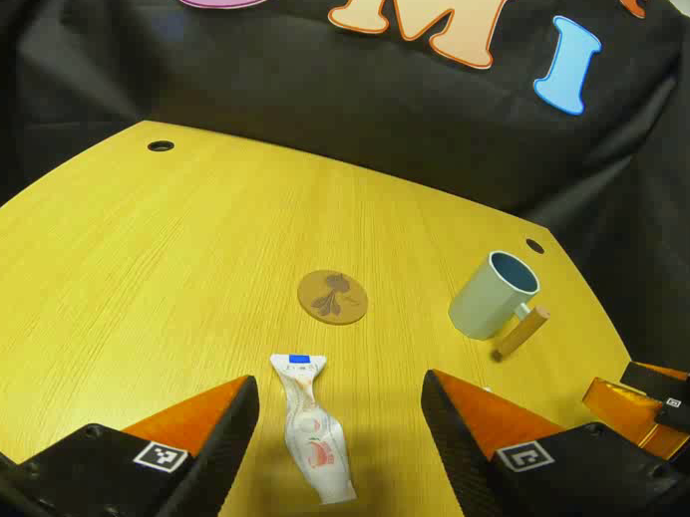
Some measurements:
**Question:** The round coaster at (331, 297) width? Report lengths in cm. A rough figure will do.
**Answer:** Just about 8 cm.

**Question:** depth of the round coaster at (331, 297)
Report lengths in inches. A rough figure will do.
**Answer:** About 13 in.

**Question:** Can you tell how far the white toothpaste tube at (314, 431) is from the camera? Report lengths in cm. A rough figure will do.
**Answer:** I'd say 20 cm.

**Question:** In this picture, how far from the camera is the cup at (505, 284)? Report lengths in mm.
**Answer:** It's 291 mm away.

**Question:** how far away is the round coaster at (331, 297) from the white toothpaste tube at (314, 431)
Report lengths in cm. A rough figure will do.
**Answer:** Straight line: 17 cm.

